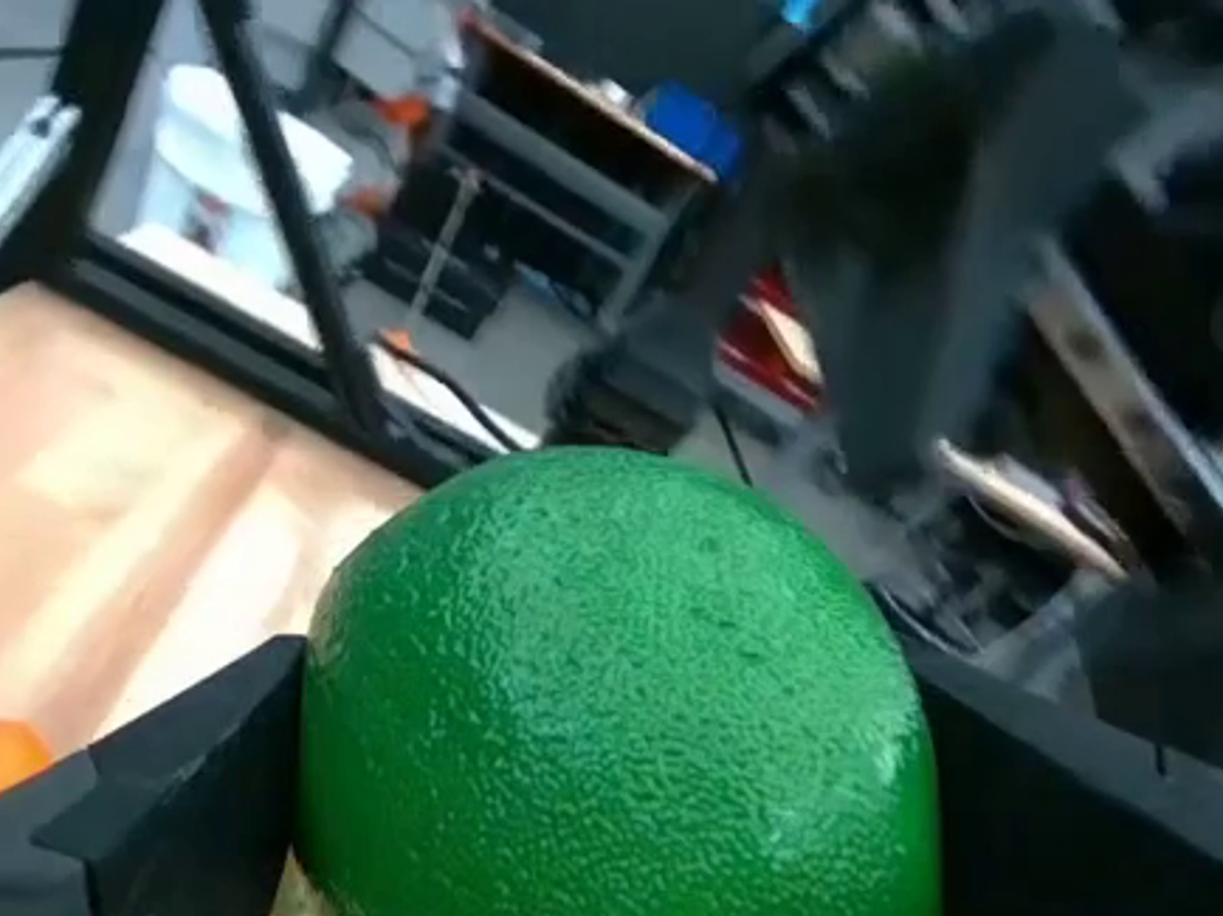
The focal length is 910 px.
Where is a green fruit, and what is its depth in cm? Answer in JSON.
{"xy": [621, 804], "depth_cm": 6.9}
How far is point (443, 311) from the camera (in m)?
3.448
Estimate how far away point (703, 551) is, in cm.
8.2
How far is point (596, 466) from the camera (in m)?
0.090
